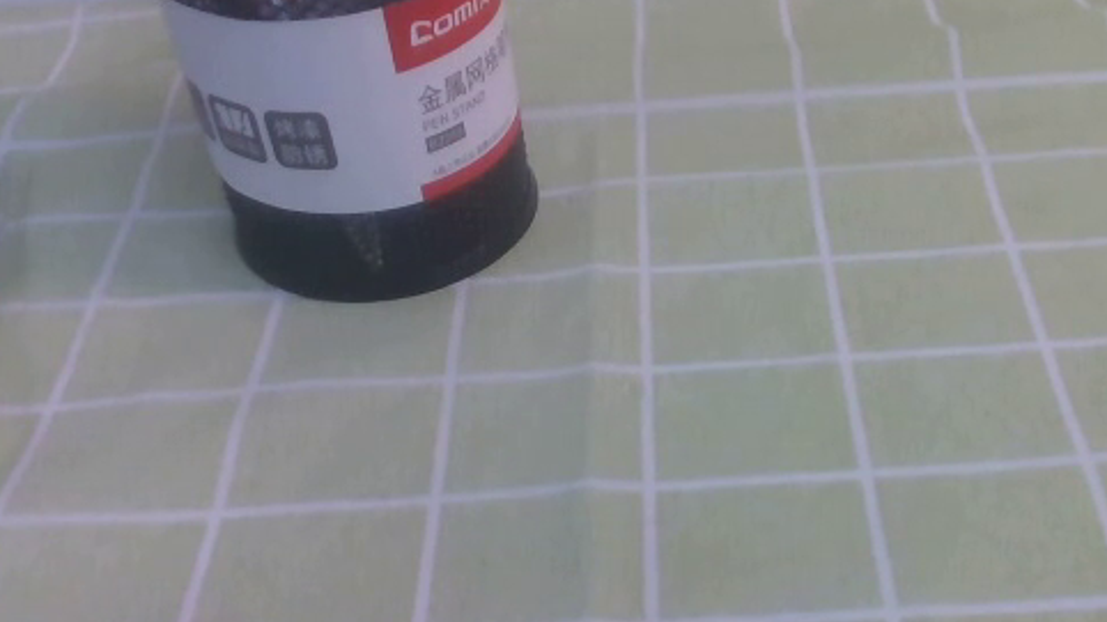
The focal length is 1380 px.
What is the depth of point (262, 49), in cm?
30.2
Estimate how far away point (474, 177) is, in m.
0.340
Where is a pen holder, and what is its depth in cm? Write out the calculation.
Position in the image: (341, 28)
Edges: (191, 98), (508, 43)
Span in the image = sqrt((508 - 191)^2 + (98 - 43)^2) = 322 px
Physical span ≈ 7.4 cm
Depth = focal length * physical span / span in the image = 1380 * 7.4 / 322 = 31.7 cm
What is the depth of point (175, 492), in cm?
31.0
